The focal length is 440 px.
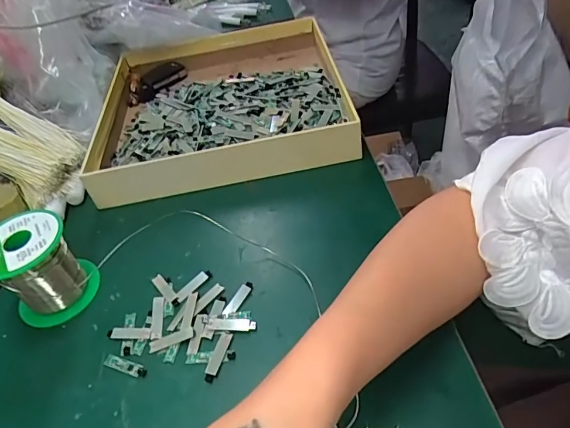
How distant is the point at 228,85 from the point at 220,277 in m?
0.26

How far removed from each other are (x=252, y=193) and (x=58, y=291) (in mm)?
192

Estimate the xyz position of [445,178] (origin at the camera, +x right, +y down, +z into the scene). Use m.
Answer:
(0.333, -0.074, 0.914)

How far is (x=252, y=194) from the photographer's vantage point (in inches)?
17.54

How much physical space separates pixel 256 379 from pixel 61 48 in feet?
1.43

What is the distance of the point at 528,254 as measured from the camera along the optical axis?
286 mm

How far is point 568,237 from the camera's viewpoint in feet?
0.84

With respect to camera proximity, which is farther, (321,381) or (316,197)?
(316,197)

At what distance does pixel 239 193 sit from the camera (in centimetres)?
44.9

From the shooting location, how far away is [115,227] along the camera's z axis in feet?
1.42

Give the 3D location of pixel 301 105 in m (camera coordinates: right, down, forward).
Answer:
(0.018, -0.123, 0.495)

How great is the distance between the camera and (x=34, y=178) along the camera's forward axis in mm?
441

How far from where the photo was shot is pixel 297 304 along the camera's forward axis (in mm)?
345

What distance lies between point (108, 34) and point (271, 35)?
0.21 m

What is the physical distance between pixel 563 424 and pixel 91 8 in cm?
64.5

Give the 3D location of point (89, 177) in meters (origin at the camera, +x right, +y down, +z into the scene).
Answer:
(-0.186, -0.035, 0.423)

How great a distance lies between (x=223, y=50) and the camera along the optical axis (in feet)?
1.94

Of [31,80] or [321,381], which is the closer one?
[321,381]

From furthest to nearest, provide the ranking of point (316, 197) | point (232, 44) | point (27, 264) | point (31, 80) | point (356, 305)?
point (232, 44)
point (31, 80)
point (316, 197)
point (27, 264)
point (356, 305)

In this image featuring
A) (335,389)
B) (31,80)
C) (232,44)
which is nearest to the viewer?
(335,389)

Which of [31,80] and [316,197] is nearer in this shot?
[316,197]

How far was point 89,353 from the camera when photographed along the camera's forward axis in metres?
0.34

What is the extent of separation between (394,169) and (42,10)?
0.66 m
